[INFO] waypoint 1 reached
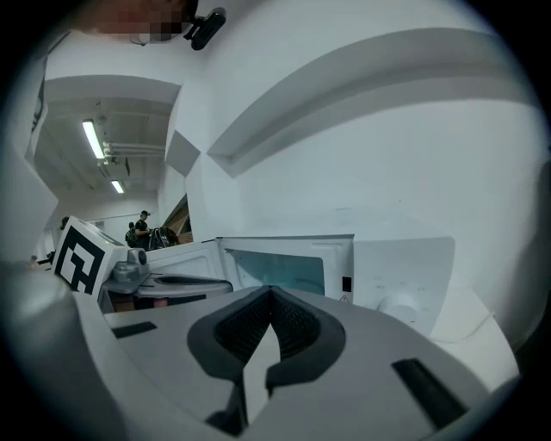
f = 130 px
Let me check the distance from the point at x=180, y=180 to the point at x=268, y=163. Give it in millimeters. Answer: 1209mm
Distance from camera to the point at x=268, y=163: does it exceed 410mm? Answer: yes
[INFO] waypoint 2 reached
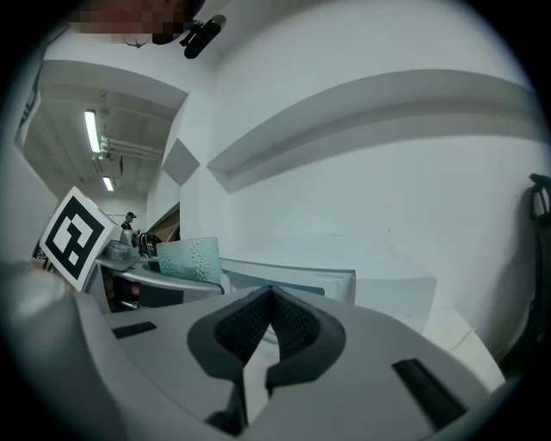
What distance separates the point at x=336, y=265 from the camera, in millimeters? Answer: 412mm
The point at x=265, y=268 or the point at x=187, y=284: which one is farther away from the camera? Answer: the point at x=265, y=268
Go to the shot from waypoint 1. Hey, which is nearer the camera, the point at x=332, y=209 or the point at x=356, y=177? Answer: the point at x=356, y=177
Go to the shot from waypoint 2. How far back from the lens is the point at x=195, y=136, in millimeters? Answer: 601mm
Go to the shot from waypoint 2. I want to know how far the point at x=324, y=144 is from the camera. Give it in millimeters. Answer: 437mm
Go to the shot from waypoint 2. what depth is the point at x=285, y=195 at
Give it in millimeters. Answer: 537mm
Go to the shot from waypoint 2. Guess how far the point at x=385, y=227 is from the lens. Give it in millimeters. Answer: 328mm
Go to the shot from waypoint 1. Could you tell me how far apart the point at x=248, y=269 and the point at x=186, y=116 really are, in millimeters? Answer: 879mm
